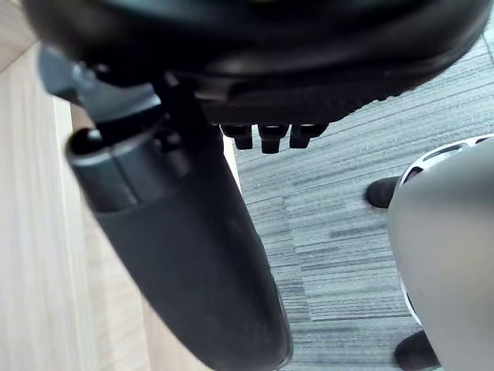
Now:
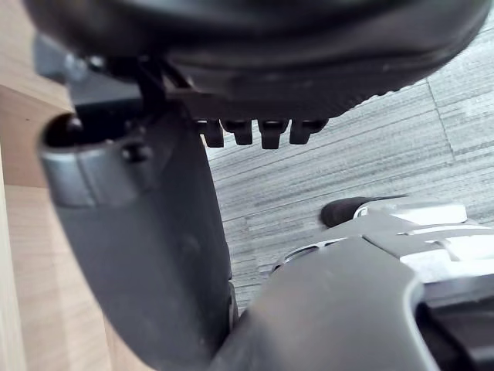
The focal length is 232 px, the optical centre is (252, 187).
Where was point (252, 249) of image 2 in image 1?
[289, 229]
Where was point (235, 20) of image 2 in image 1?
moved
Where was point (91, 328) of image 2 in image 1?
[129, 301]
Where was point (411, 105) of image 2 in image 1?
[470, 77]
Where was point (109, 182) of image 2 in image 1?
moved
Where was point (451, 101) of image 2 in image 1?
out of view
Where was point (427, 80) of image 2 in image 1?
[487, 51]
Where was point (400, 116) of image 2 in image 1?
[458, 88]
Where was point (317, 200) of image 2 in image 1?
[362, 179]
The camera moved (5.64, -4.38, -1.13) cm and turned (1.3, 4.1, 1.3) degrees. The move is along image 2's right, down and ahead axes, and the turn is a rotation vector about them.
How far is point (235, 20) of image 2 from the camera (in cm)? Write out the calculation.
In image 1: it moved, so can't triangulate
Depth by eye ≈ 3.9 cm
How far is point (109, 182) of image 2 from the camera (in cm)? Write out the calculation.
In image 1: it moved, so can't triangulate
Depth by eye ≈ 4.1 cm
